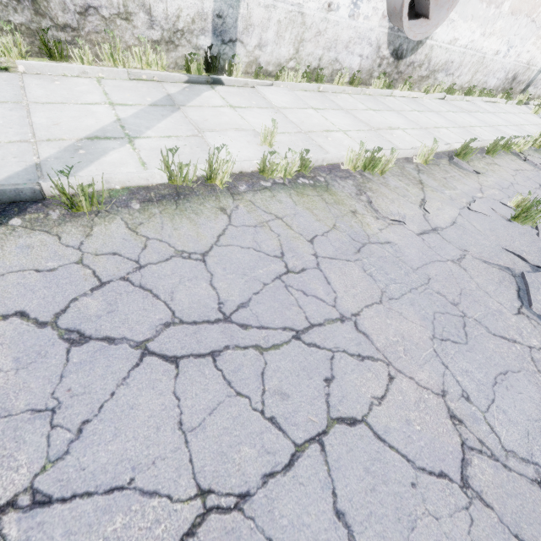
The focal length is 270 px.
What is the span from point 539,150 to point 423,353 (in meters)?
9.95

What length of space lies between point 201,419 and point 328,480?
2.84 ft

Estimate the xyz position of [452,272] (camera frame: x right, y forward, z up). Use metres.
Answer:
(2.23, 3.30, -0.03)

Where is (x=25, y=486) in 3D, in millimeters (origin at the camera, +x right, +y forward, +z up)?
(-1230, 1359, -1085)

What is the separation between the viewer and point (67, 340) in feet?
6.02

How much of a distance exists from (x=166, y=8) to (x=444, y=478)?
293 inches

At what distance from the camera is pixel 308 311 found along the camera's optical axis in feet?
8.01

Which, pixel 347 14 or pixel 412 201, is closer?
pixel 412 201

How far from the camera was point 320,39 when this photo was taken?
666 centimetres

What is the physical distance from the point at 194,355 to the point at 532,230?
5.49m

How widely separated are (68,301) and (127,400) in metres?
0.89

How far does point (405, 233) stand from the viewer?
3617 millimetres

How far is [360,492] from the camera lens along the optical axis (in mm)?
1662

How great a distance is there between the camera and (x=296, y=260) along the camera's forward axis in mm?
2820

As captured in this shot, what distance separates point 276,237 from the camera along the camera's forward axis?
299cm

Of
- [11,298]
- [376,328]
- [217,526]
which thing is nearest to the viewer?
[217,526]

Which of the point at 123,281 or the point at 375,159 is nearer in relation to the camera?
the point at 123,281

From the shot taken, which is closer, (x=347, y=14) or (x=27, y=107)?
(x=27, y=107)

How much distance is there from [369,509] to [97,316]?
2.19 meters

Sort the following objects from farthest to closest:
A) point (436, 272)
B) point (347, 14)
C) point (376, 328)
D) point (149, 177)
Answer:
point (347, 14) → point (436, 272) → point (149, 177) → point (376, 328)

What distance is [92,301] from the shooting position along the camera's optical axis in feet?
6.72

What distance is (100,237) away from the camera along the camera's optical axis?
96.2 inches

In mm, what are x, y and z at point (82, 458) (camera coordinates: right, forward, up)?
(-1024, 1473, -1024)
